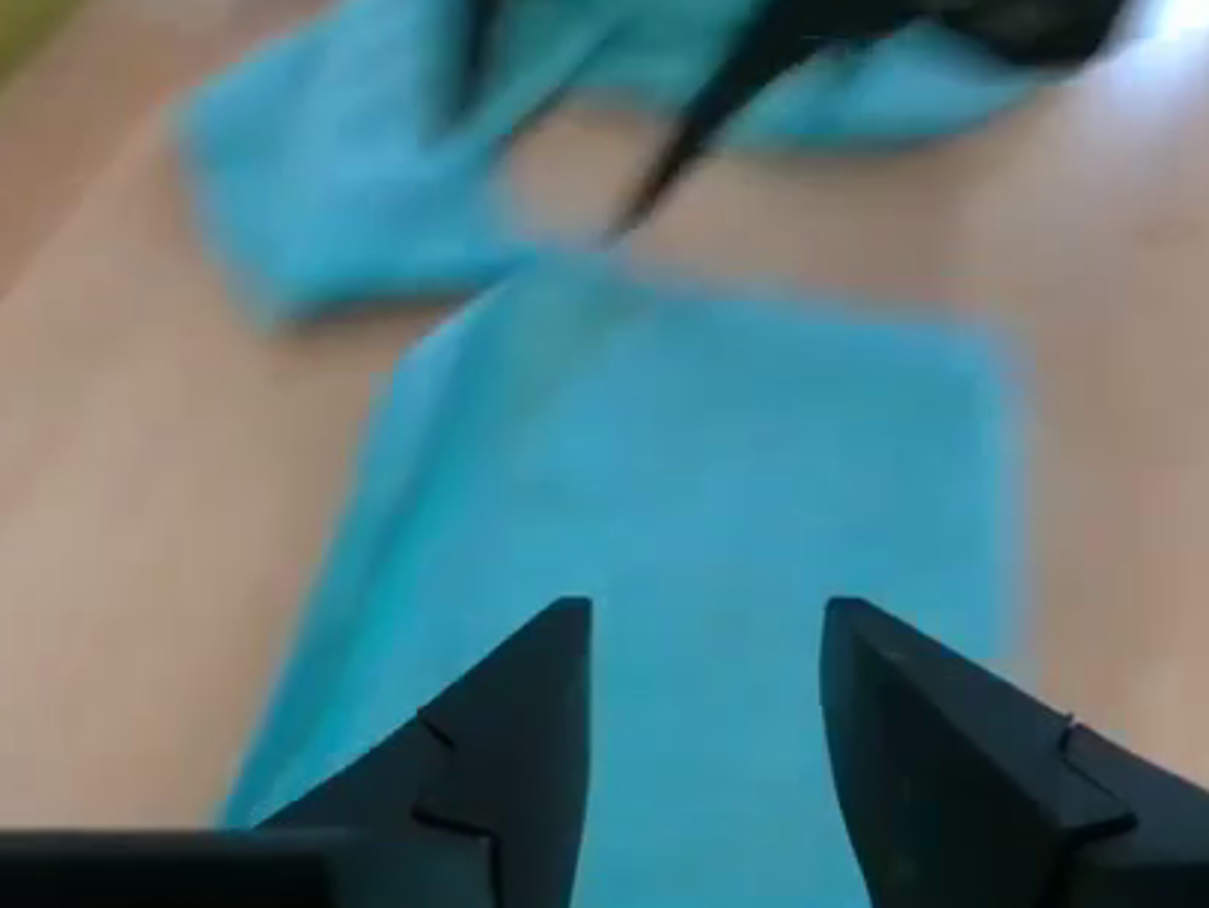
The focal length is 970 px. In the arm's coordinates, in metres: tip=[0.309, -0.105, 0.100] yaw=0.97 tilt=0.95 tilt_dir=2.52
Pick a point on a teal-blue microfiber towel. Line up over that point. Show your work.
Teal-blue microfiber towel: pixel (704, 454)
Going straight down, the gripper lands at: (651, 880)
Error right in the picture ≈ 0.016 m
Error up in the picture ≈ 0.106 m
Picture right, in the arm's axes = (cos(yaw), sin(yaw)) = (cos(0.97), sin(0.97)) = (0.565, 0.825)
Picture up, in the arm's axes = (-sin(yaw), cos(yaw)) = (-0.825, 0.565)
Move = error right · picture right + error up · picture up = 0.016 · (0.565, 0.825) + 0.106 · (-0.825, 0.565) = (-0.078, 0.073) m
Target = tip + move = (0.309, -0.105) + (-0.078, 0.073) = (0.231, -0.032) m
Length of the move = √((-0.078)² + 0.073²) = 0.107 m
Lined up already (within 0.02 m)? 0.107 ≥ 0.02, so no
